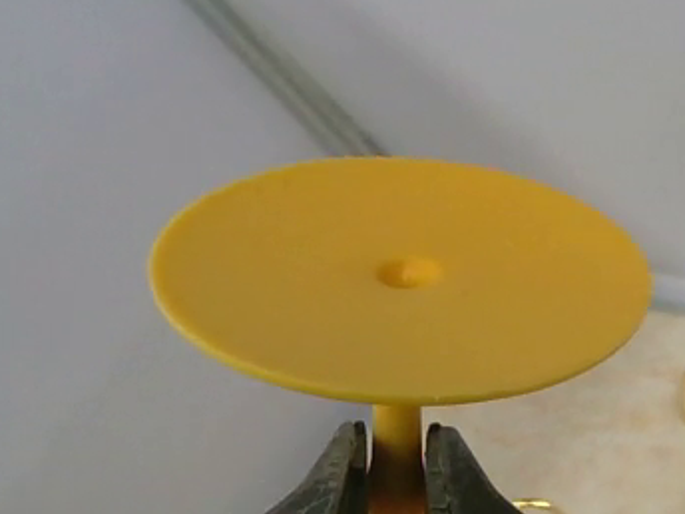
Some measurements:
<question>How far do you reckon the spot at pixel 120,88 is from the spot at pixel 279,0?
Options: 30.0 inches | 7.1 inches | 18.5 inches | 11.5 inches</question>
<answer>7.1 inches</answer>
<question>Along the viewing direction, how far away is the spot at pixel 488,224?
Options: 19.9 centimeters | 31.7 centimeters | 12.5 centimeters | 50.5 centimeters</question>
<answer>12.5 centimeters</answer>
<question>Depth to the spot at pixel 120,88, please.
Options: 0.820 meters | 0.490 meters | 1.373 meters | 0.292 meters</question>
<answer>0.820 meters</answer>
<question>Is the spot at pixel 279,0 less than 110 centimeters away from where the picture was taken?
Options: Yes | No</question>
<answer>Yes</answer>
